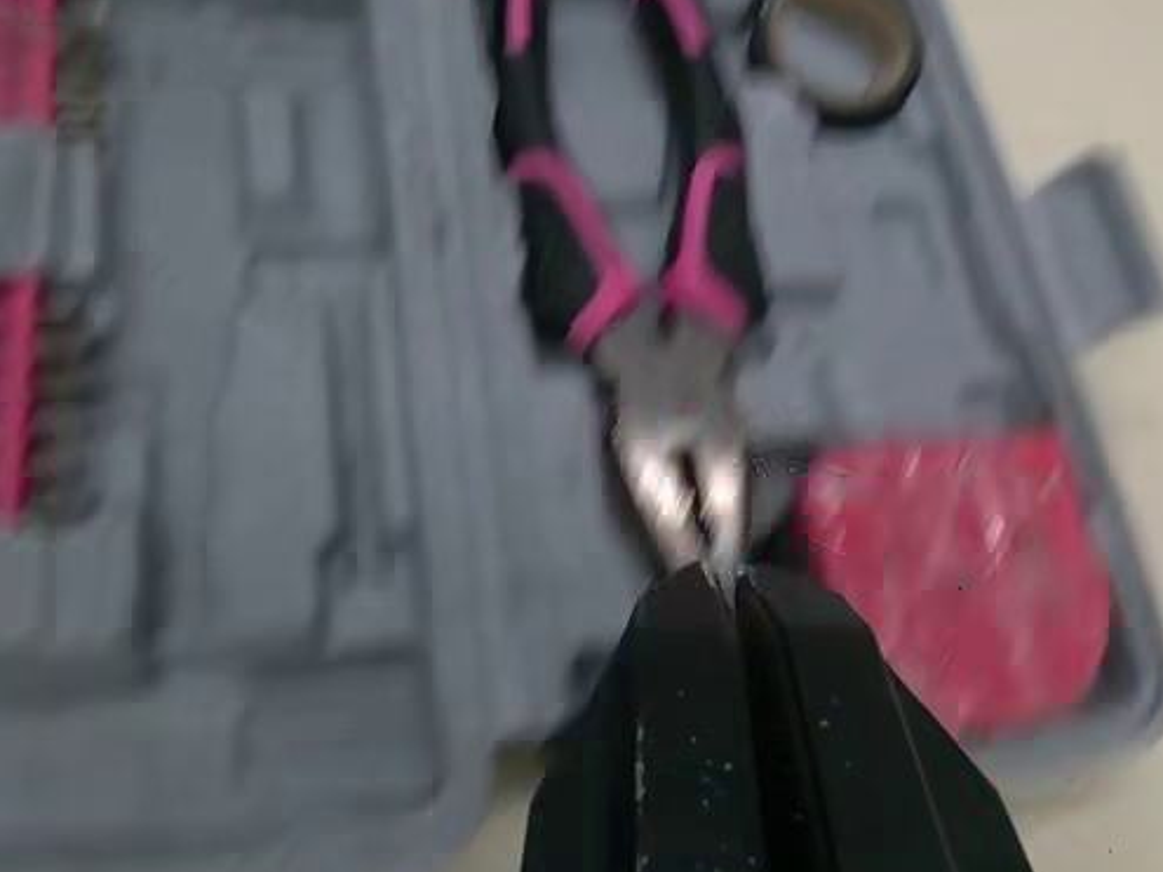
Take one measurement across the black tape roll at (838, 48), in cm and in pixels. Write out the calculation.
Physical size ≈ 4.2 cm
Edges: (748, 48), (922, 48)
Size in the image = 922 − 748 = 174 px
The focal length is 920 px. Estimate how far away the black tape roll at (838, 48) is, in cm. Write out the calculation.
Distance = focal length × physical size / size in the image = 920 × 4.2 / 174 = 22.2 cm
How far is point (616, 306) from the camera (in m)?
0.175
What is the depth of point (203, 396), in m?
0.166
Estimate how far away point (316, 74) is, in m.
0.195
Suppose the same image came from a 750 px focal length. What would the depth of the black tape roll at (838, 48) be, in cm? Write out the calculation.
Distance = focal length × physical size / size in the image = 750 × 4.2 / 174 = 18.1 cm
